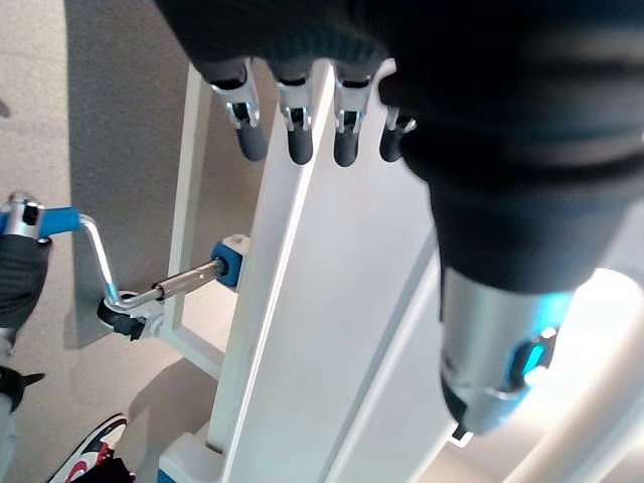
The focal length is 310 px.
the spot at (53,351) depth: 46.1 cm
further back: the spot at (415,186) or the spot at (547,198): The spot at (415,186)
distance from the spot at (456,307) to the spot at (387,420): 17.9 cm
the spot at (453,268) distance to camera: 6.3 cm
the spot at (456,307)-to-spot at (387,420) depth gap: 14.7 cm
camera depth of the spot at (189,37): 6.7 cm
straight-line distance the spot at (53,351) to the spot at (453,268): 60.2 cm
